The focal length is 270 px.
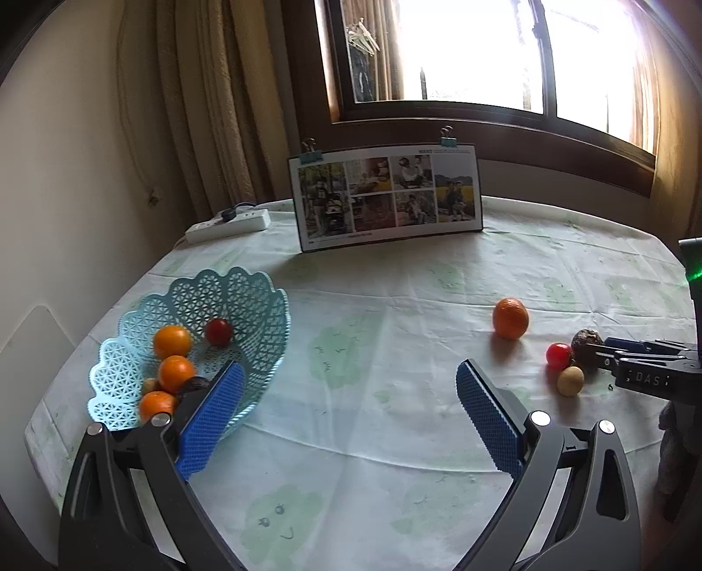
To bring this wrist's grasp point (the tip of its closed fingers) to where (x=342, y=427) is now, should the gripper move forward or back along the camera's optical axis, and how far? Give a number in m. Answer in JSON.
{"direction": "forward", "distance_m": 0.049}

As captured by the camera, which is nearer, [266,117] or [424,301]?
[424,301]

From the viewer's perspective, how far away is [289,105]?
69.3cm

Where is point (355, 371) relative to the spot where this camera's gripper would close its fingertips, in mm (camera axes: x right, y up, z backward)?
(6, -35, -90)

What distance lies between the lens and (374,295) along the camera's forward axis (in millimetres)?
299

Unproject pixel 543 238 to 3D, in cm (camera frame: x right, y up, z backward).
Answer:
(32.7, 8.4, -36.1)

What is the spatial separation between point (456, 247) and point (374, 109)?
2.148ft

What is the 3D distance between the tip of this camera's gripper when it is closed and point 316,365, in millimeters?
107

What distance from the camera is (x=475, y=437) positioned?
0.512ft

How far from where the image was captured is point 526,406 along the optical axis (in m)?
0.163

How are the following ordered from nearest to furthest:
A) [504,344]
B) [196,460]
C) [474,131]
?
[196,460], [504,344], [474,131]

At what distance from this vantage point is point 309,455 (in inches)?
6.43

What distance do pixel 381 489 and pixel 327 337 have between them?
14.9 cm

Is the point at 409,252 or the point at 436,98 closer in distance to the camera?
the point at 409,252

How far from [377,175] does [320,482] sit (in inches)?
14.67

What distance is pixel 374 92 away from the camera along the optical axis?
0.768 metres

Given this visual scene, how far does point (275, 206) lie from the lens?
0.562 metres

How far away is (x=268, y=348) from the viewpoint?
0.226m

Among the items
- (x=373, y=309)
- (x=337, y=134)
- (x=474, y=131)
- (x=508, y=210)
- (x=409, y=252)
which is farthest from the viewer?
(x=337, y=134)

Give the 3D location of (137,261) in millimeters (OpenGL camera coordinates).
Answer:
(-634, 81, -627)

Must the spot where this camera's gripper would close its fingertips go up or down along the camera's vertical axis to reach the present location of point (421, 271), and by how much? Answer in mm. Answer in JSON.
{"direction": "up", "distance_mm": 56}

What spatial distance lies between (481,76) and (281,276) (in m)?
0.966

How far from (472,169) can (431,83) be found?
2.155 feet

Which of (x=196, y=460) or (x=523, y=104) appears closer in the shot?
(x=196, y=460)

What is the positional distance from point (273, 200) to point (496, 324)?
2.458 feet

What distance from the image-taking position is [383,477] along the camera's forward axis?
0.145 m

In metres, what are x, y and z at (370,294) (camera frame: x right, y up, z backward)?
(0.024, -0.008, -0.301)
